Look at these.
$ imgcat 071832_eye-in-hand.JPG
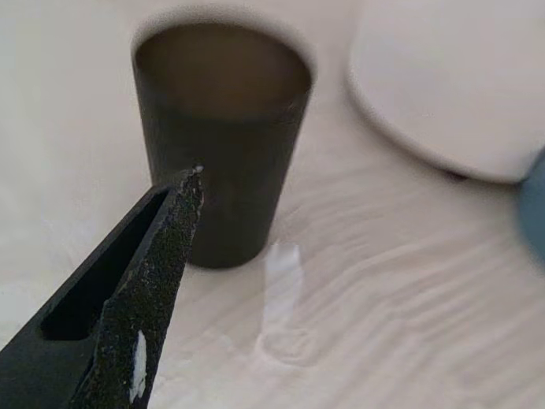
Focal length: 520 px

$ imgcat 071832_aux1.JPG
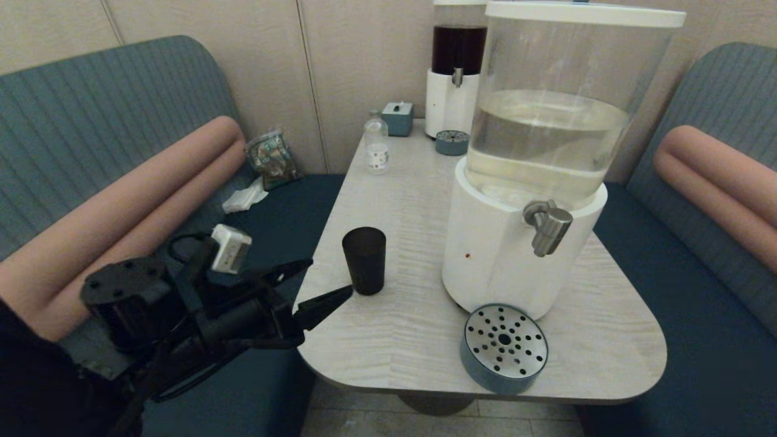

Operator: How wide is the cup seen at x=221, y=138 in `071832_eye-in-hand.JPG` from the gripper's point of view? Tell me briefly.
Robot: I'd estimate 7.0 cm.
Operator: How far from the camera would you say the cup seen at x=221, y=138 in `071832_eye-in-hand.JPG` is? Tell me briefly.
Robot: Depth: 21.2 cm.
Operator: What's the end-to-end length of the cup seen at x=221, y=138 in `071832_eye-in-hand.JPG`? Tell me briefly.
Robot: Roughly 12.5 cm.
